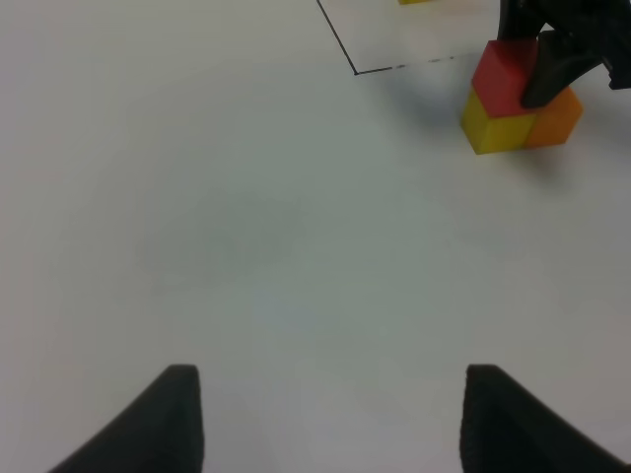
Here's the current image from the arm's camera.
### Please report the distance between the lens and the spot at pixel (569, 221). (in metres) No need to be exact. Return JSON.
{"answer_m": 0.43}

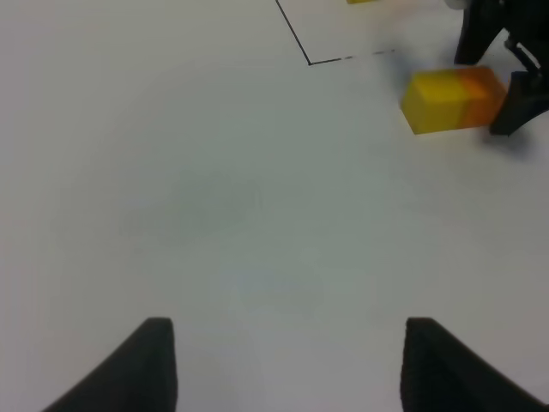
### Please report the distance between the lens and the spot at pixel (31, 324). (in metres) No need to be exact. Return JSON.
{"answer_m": 0.35}

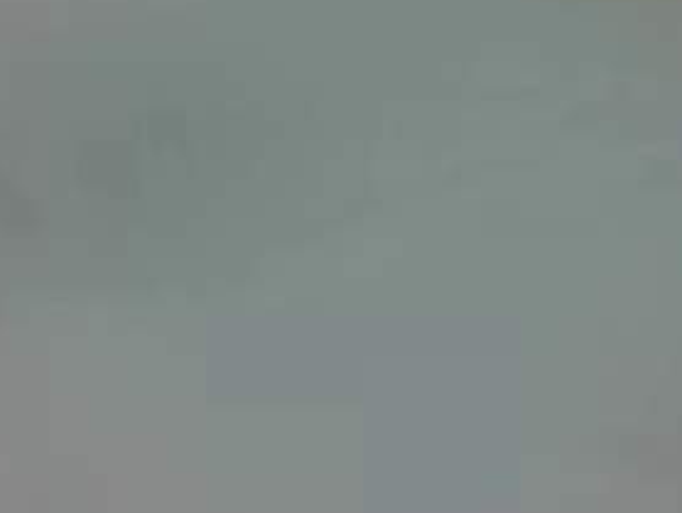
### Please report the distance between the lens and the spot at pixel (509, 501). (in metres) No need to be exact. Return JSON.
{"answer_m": 0.36}

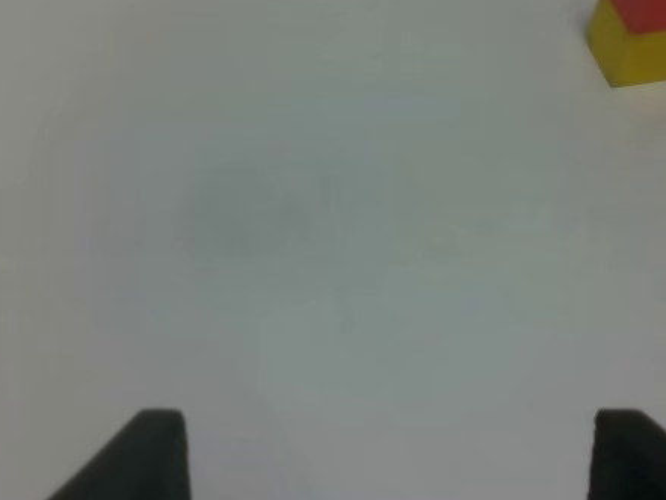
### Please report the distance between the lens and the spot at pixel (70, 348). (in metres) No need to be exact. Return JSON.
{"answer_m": 0.38}

